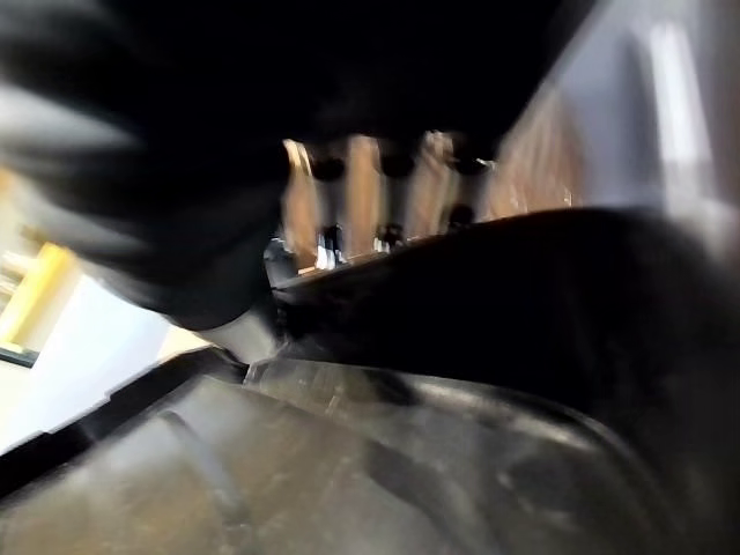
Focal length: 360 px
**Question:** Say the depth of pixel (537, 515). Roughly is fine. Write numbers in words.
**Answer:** nine centimetres

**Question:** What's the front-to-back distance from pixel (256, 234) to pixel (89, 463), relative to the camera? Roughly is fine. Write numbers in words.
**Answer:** four centimetres

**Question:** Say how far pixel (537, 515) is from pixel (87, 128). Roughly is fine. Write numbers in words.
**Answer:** twelve centimetres

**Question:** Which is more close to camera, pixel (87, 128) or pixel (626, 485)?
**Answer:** pixel (87, 128)

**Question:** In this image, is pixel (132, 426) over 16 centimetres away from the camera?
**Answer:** no

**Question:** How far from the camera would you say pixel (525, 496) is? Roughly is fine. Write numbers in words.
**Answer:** ten centimetres

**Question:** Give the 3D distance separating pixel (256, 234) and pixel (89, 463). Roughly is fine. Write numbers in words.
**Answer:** ten centimetres

